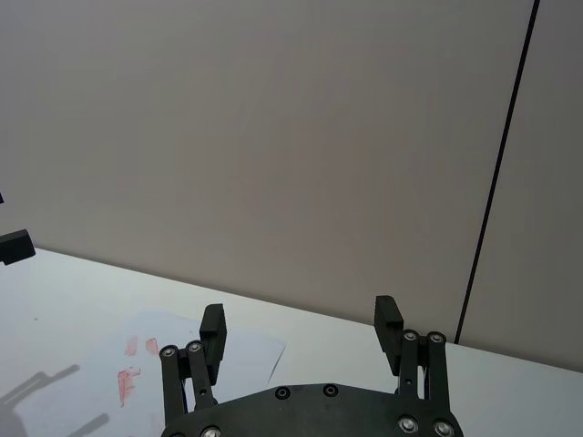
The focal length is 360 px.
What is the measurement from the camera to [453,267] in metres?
0.43

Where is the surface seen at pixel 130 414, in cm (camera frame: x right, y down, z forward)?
(-15.2, 18.4, 33.2)

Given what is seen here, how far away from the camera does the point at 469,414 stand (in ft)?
1.16

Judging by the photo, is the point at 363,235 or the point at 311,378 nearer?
the point at 311,378

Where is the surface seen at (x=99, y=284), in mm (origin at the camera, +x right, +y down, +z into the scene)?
(-271, 93, 498)

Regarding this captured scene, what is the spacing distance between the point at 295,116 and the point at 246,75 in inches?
3.10

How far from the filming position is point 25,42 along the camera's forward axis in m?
0.48

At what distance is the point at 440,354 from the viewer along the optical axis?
136 mm

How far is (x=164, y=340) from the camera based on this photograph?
41.4cm

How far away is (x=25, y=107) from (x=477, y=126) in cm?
61.6

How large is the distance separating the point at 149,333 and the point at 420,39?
0.44 metres

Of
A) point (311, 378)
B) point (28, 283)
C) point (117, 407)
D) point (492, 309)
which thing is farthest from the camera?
point (28, 283)

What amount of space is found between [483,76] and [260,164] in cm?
26.9

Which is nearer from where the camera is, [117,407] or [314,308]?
[117,407]

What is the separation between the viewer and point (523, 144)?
37.8 centimetres

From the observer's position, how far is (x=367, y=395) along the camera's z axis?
10.0 centimetres

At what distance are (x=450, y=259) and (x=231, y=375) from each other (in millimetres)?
285

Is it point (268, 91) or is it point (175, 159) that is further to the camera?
point (175, 159)

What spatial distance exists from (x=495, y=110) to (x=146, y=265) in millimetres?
511

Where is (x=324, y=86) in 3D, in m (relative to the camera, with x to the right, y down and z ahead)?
(0.037, -0.155, 0.416)

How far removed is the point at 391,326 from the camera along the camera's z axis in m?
0.15

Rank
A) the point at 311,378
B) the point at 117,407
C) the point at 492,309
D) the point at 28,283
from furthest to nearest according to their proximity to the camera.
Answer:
the point at 28,283, the point at 492,309, the point at 311,378, the point at 117,407

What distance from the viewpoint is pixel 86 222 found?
1.846ft
